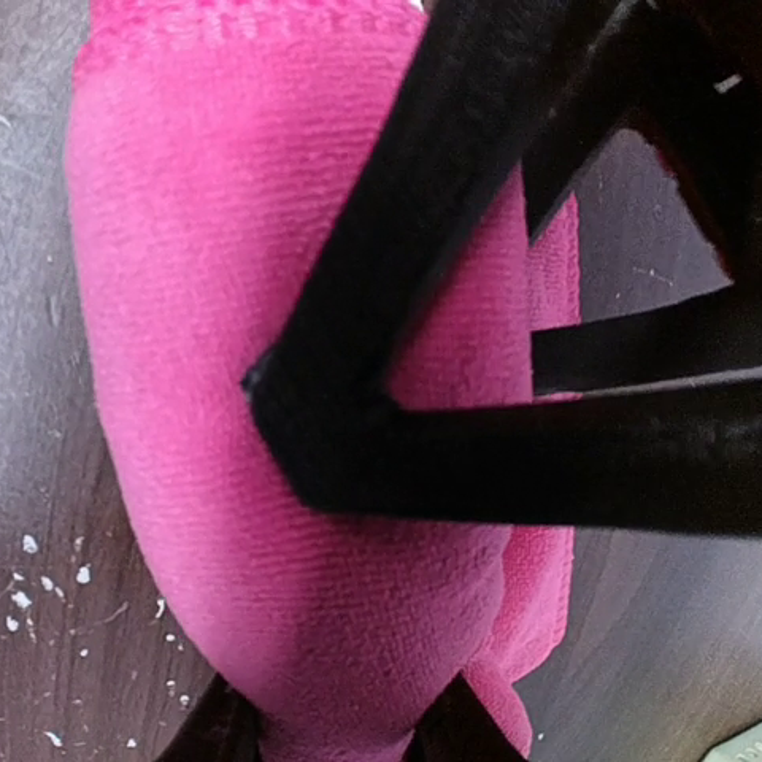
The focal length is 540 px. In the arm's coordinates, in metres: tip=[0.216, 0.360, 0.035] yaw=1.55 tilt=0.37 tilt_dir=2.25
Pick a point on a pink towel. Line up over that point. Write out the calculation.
Pink towel: at (229, 115)
Spot straight below the gripper: (338, 666)
Offset right in the picture ≈ -0.017 m
Offset up in the picture ≈ 0.088 m
Picture right, in the arm's axes = (cos(yaw), sin(yaw)) = (cos(1.55), sin(1.55)) = (0.021, 1.000)
Picture up, in the arm's axes = (-sin(yaw), cos(yaw)) = (-1.000, 0.021)
Move = offset right × picture right + offset up × picture up = -0.017 × (0.021, 1.000) + 0.088 × (-1.000, 0.021) = (-0.088, -0.015) m
Target = tip + move = (0.216, 0.360) + (-0.088, -0.015) = (0.128, 0.345) m
Length of the move = √((-0.088)² + (-0.015)²) = 0.089 m
Lined up already (within 0.02 m)? 0.089 ≥ 0.02, so no
